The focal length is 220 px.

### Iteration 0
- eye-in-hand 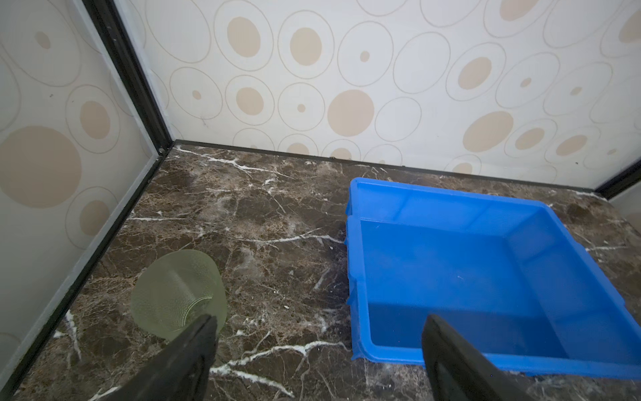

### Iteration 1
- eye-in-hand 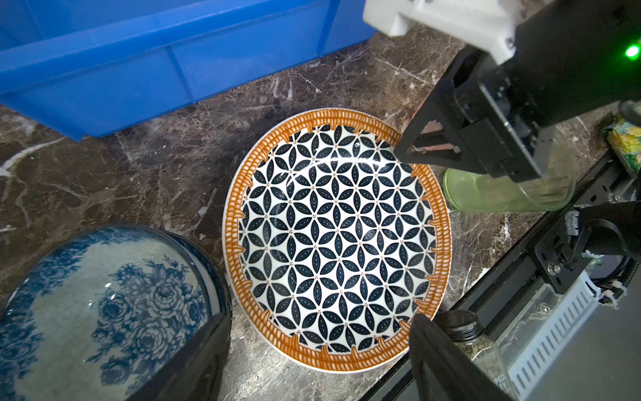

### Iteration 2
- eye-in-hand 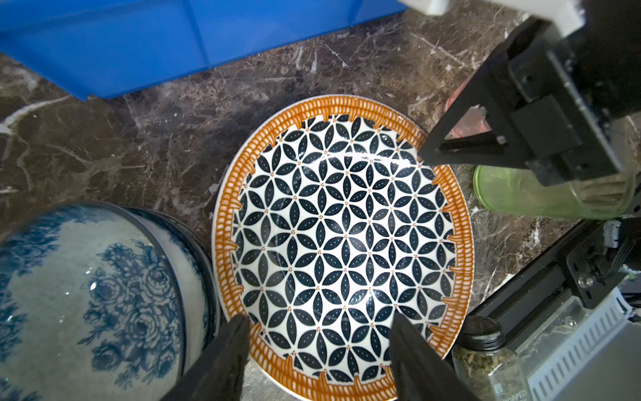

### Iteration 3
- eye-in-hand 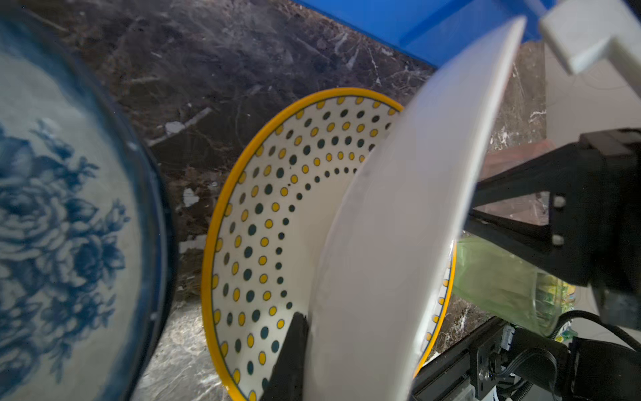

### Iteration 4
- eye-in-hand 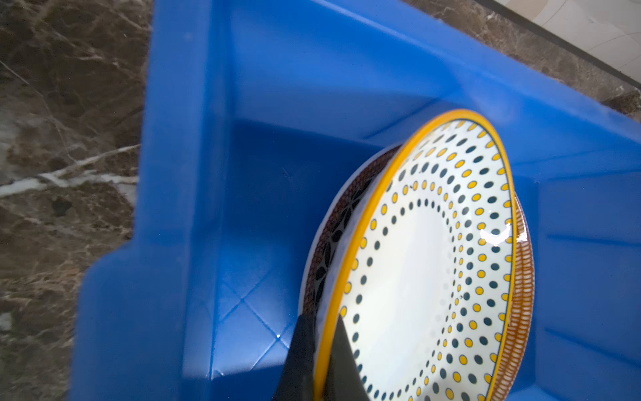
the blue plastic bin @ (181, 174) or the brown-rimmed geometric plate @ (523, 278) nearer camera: blue plastic bin
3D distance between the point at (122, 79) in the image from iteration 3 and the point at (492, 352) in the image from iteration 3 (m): 0.49
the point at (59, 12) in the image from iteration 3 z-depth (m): 0.11
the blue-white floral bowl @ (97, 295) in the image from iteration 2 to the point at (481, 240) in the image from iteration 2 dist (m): 0.35
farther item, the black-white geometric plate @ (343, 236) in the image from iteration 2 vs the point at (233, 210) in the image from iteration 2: black-white geometric plate @ (343, 236) in the image from iteration 2
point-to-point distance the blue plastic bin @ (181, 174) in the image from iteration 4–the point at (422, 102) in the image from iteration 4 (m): 0.11
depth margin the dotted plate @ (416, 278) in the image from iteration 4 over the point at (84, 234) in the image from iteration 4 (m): 0.04
